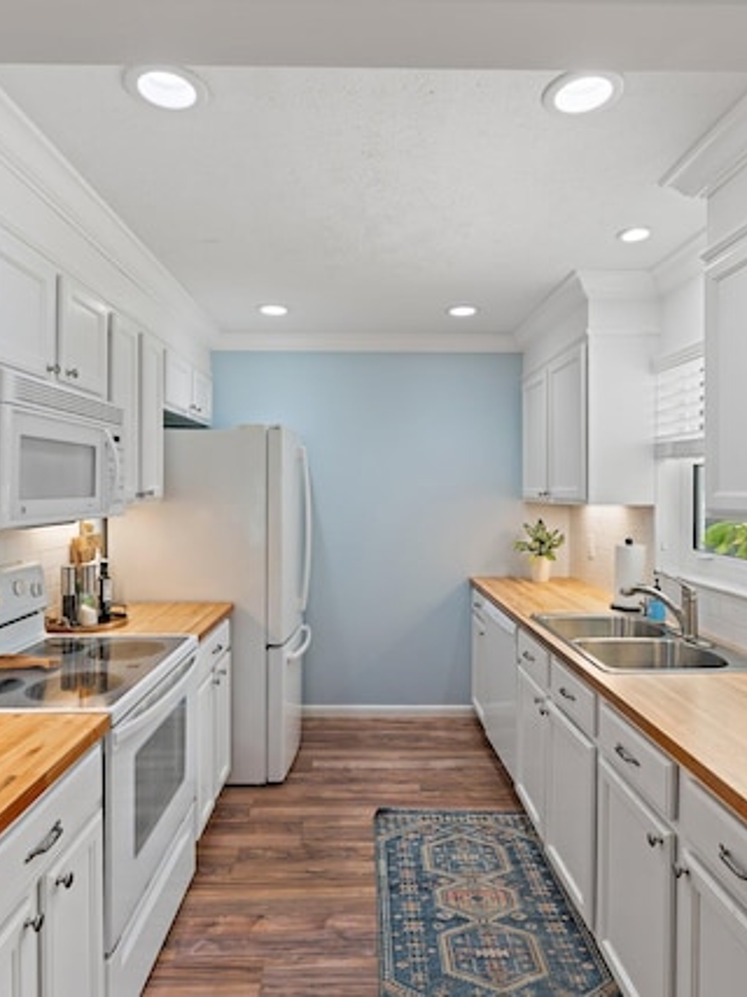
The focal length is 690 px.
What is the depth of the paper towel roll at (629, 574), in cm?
328.7
